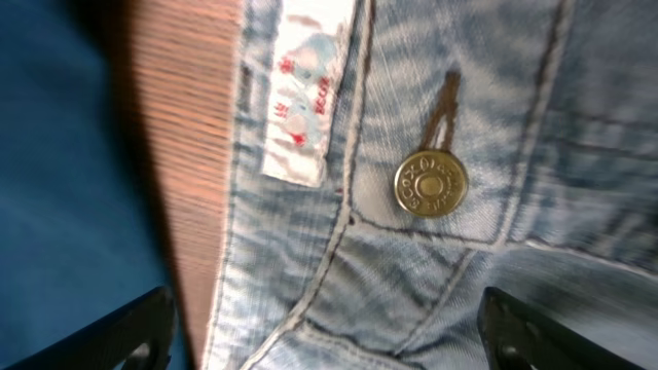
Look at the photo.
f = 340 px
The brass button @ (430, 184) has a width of 2cm.
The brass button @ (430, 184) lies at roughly 10cm from the camera.
